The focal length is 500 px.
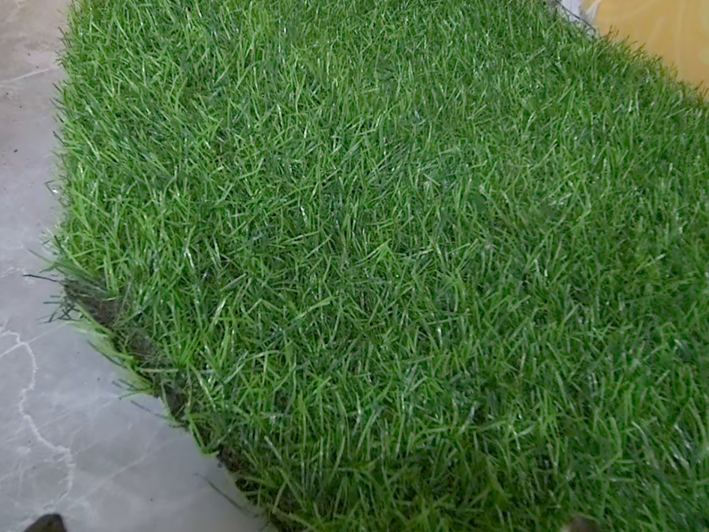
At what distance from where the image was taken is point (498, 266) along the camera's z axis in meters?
0.206

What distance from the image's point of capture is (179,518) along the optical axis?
0.153m

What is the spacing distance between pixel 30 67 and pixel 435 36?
245mm

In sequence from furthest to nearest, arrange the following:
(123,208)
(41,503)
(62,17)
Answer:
1. (62,17)
2. (123,208)
3. (41,503)

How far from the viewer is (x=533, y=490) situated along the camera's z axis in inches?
6.30

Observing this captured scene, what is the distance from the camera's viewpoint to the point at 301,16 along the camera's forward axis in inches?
11.61

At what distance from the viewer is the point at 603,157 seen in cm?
26.0

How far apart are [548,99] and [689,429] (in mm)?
173

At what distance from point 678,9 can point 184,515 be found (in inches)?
16.96

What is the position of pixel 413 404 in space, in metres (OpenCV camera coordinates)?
(0.018, 0.042, 0.170)

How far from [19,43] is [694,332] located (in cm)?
38.4

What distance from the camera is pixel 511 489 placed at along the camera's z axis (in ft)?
0.523

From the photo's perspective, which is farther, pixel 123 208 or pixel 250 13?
pixel 250 13

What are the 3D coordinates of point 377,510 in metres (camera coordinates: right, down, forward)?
(0.006, 0.067, 0.153)

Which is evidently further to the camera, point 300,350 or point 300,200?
point 300,200

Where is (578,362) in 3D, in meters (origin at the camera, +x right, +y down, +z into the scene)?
(0.077, 0.031, 0.186)

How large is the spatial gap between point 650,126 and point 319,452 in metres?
0.246

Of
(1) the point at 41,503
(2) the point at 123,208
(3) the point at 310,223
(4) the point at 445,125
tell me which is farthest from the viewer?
(4) the point at 445,125

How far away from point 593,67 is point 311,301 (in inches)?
9.62

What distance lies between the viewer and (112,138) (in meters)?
0.197

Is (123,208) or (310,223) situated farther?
(310,223)

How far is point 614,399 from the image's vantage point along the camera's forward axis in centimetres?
17.9

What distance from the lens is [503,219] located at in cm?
22.1
